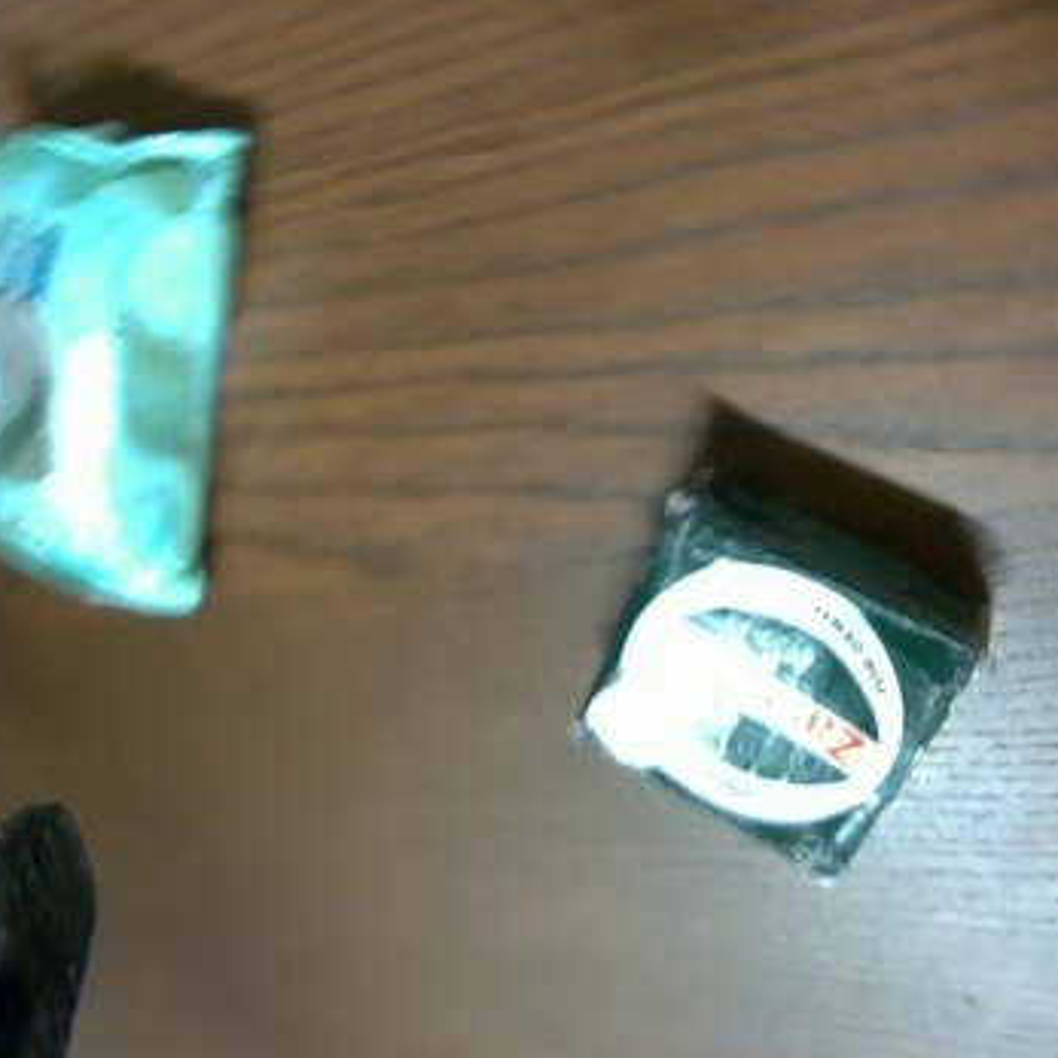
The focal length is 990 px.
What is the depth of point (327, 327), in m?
0.234
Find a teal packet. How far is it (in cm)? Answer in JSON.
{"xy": [96, 214], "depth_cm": 21.0}
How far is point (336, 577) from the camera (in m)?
0.255
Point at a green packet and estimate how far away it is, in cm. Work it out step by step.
Pixel: (794, 657)
Endpoints: (635, 594), (920, 751)
Apparent size = sqrt((920 - 635)**2 + (751 - 594)**2) = 325 px
Actual size ~ 6.0 cm
Distance = focal length * actual size / apparent size = 990 * 6.0 / 325 = 18.3 cm
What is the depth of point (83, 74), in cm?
23.9
